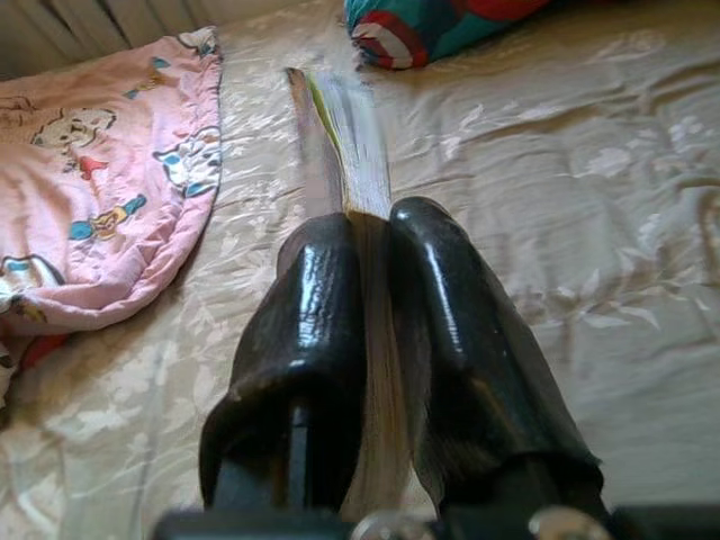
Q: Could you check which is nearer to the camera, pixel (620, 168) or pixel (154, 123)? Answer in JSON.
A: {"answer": "pixel (620, 168)"}
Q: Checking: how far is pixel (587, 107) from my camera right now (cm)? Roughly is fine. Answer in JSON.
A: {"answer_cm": 67}
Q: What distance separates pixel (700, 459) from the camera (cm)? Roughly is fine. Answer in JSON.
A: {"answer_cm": 34}
